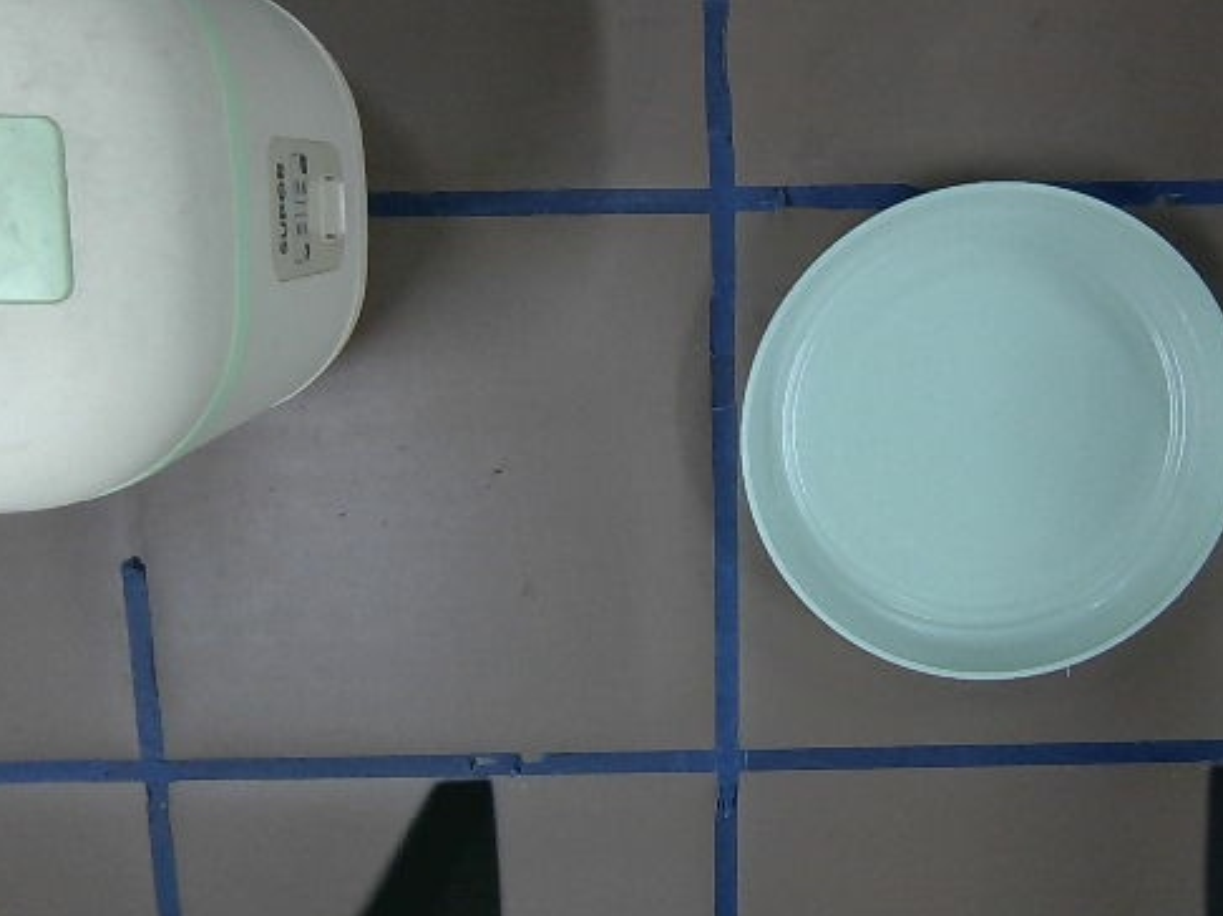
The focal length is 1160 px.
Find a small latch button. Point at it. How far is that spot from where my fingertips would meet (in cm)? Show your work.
Where the fingertips would meet: at (846, 805), depth ≈ 16.0 cm
Small latch button: at (313, 205), depth ≈ 37.5 cm
Ahead = object depth − fingertip depth = 37.5 − 16.0 = 21.5 cm
Right of the fingertips ≈ -15.7 cm
Down from the fingertips ≈ -11.3 cm
Straight-line distance = √(ahead² + right² + down²) = √(21.5² + (-15.7)² + (-11.3)²) = 28.9 cm
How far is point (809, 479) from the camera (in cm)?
47.7
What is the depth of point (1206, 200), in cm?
47.5
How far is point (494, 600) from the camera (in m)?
0.496
